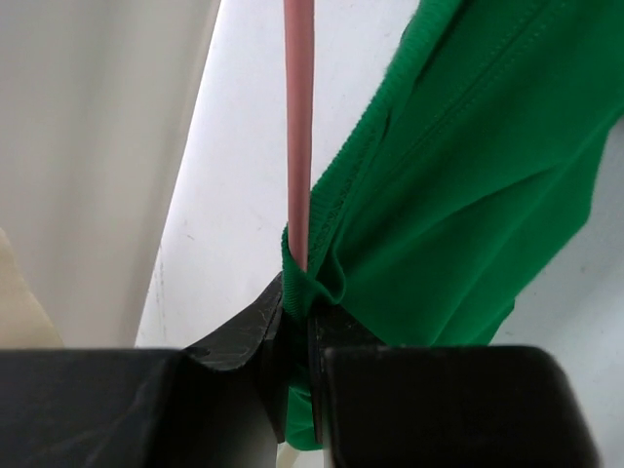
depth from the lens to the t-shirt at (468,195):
0.18 m
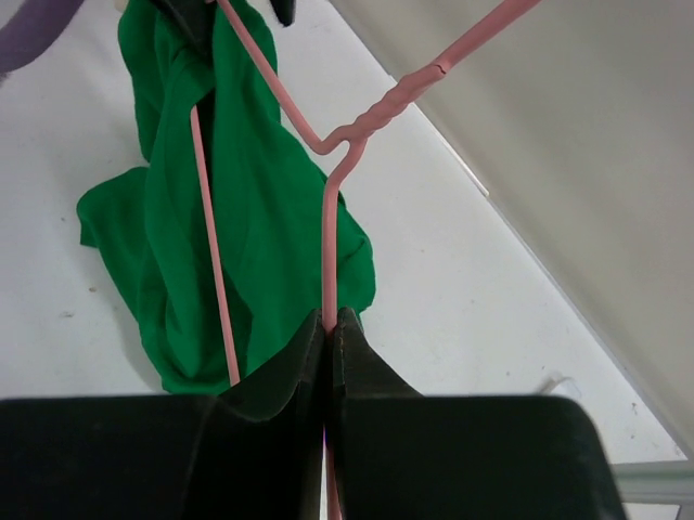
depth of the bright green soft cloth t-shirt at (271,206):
0.28 m
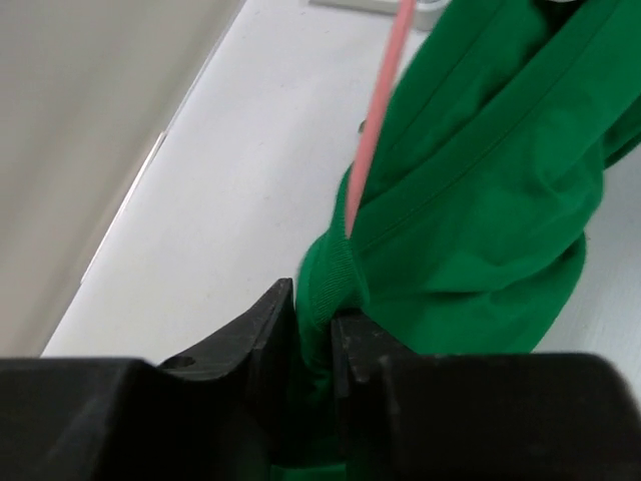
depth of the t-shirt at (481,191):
0.15 m
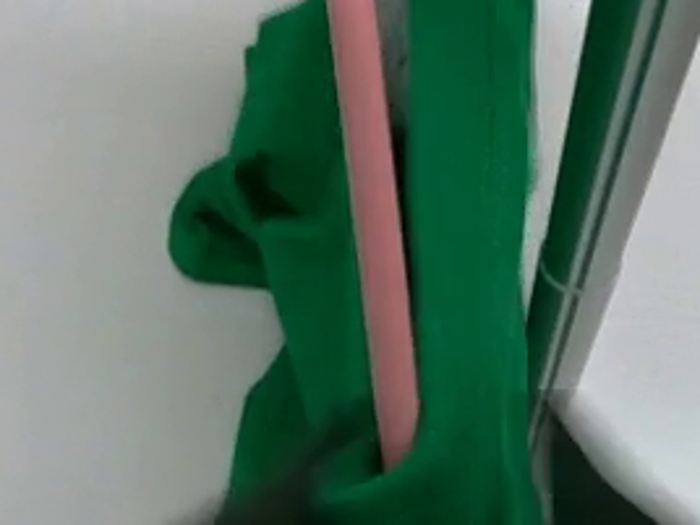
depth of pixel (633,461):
0.52 m
